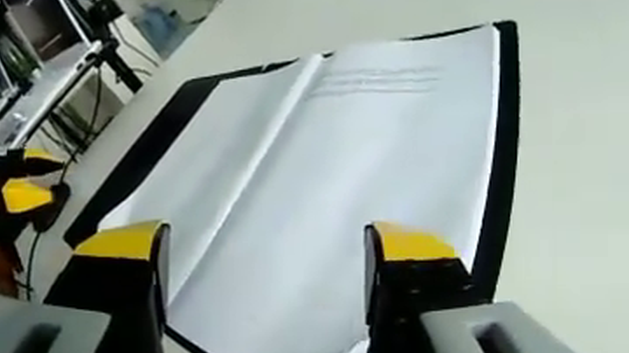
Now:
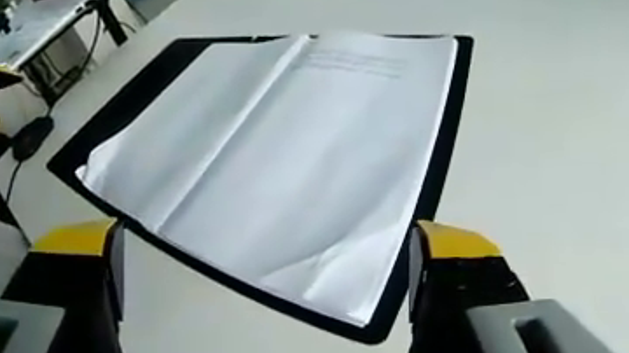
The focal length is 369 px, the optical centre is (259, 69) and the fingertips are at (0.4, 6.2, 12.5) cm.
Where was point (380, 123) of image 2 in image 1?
[419, 151]
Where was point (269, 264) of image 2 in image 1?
out of view
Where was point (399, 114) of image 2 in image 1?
[443, 131]
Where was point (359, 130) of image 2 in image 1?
[393, 165]
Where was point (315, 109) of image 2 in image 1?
[337, 146]
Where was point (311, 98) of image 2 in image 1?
[332, 131]
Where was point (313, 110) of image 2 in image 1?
[335, 148]
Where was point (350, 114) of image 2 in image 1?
[380, 146]
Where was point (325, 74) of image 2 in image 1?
[345, 100]
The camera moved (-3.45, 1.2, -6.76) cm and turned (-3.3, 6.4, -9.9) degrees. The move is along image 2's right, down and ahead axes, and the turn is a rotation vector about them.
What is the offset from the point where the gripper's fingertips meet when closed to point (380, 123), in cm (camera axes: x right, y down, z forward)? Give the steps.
In image 1: (419, 151)
Lens distortion: too large to triangulate
Depth by eye ≈ 30.0 cm
Right of the camera ≈ 10.3 cm
Down from the camera ≈ 4.6 cm
Offset = (right, down, depth) − fingertips = (10.3, 4.6, 30.0) − (0.4, 6.2, 12.5) = (9.9, -1.6, 17.5) cm
Between the fingers? no
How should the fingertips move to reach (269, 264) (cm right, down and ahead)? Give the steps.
In image 1: out of view, so can't triangulate
Depth by eye ≈ 22.4 cm
Right of the camera ≈ 0.7 cm
Down from the camera ≈ 13.2 cm
Offset = (right, down, depth) − fingertips = (0.7, 13.2, 22.4) − (0.4, 6.2, 12.5) = (0.3, 7.0, 9.9) cm
Between the fingers? no
